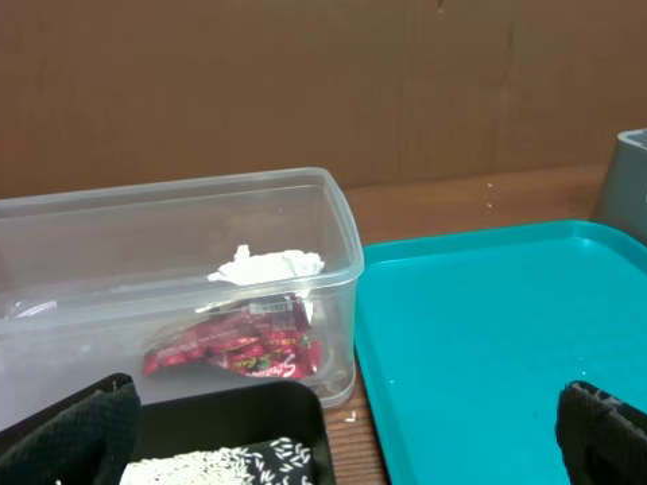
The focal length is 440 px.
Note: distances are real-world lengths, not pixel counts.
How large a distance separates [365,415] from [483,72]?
0.477 metres

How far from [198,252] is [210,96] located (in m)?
0.232

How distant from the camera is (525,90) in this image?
1.922 feet

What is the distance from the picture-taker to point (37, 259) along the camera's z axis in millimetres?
406

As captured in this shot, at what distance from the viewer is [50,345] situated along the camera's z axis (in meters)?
0.245

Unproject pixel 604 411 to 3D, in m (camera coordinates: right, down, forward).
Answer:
(0.052, 0.031, 0.076)

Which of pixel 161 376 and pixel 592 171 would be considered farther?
pixel 592 171

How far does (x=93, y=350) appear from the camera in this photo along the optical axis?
0.251m

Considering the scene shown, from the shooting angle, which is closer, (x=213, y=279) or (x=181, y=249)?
(x=213, y=279)

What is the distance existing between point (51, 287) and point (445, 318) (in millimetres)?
362

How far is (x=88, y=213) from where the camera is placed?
15.50 inches

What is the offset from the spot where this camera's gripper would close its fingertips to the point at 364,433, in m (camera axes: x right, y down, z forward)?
(0.022, 0.088, 0.184)

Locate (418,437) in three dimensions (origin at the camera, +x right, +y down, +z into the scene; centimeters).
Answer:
(6.0, 12.3, 27.2)

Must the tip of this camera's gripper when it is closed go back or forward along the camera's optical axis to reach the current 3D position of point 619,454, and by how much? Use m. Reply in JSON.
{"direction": "back", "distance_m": 0.023}

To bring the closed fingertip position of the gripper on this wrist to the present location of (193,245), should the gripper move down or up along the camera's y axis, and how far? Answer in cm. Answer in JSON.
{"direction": "up", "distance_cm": 3.1}

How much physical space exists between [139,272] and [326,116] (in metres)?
0.304

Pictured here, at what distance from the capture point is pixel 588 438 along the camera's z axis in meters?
0.081

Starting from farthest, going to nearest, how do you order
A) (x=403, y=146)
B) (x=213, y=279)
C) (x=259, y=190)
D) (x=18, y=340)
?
1. (x=403, y=146)
2. (x=259, y=190)
3. (x=213, y=279)
4. (x=18, y=340)

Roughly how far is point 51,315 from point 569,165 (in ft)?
2.233

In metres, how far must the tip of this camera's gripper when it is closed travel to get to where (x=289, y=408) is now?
0.186

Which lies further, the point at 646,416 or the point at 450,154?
the point at 450,154

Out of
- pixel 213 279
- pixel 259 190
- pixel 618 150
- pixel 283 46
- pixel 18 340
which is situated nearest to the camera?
pixel 18 340

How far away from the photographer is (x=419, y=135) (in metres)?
0.601

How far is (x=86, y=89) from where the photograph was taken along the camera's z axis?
54.1 cm

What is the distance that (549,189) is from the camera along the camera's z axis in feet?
1.901

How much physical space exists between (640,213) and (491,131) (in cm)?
23.5

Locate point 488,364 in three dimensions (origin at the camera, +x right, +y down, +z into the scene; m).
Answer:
(0.123, 0.091, 0.318)
